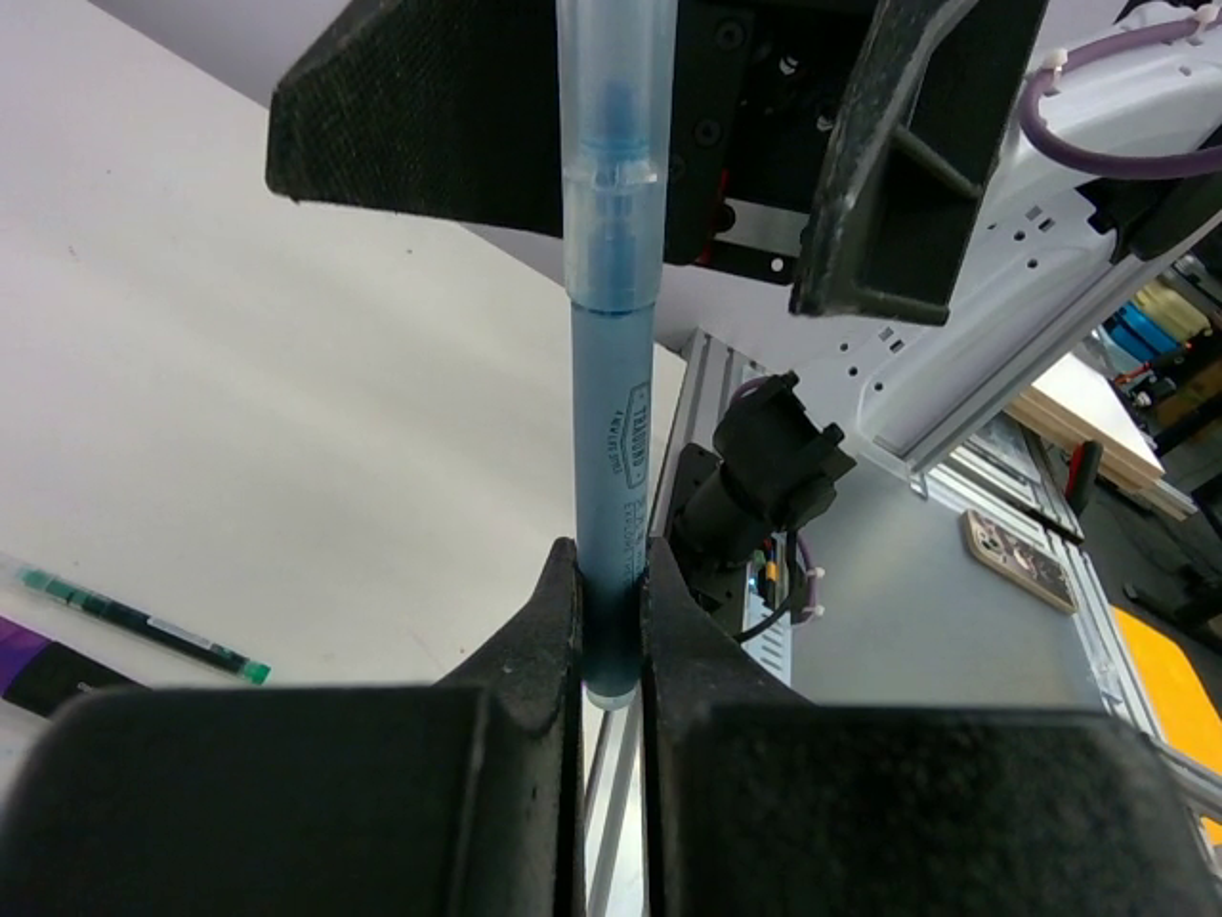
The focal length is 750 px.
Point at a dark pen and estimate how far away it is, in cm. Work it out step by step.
Position in the image: (144, 621)
Edges: (18, 573), (268, 677)
Size in pixels = sqrt((268 - 18)^2 + (677 - 573)^2) = 271 px
Actual size ≈ 11.8 cm
Distance from the camera = focal length * actual size / size in pixels = 750 * 11.8 / 271 = 32.7 cm
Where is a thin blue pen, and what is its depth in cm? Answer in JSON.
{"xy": [611, 440], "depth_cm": 10.4}
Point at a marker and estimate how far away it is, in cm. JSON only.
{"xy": [37, 669], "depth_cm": 30.3}
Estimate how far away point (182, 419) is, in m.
0.429
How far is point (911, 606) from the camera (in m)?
0.678
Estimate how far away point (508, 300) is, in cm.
67.6
